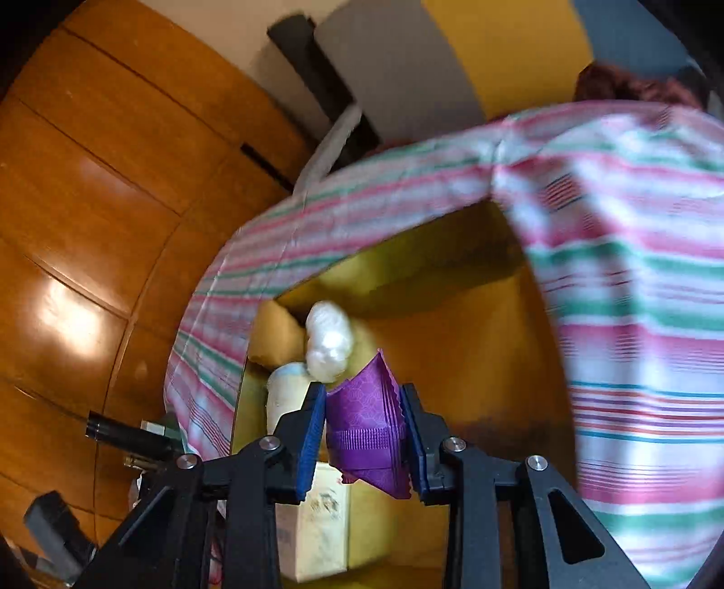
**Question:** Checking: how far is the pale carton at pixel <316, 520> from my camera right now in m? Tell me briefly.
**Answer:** Depth: 0.158 meters.

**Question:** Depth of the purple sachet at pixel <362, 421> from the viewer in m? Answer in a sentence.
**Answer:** The camera is 0.098 meters from the purple sachet at pixel <362, 421>.

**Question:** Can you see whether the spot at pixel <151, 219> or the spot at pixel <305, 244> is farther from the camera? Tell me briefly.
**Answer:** Looks like the spot at pixel <151, 219>.

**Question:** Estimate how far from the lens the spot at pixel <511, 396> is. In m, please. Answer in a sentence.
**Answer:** The camera is 0.158 meters from the spot at pixel <511, 396>.

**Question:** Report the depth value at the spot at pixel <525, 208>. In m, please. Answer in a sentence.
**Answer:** It's roughly 0.206 meters from the lens.

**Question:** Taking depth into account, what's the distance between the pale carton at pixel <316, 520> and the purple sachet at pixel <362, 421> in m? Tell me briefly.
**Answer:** About 0.126 meters, straight-line.

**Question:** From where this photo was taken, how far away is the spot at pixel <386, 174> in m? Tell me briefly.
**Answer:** 0.361 meters.

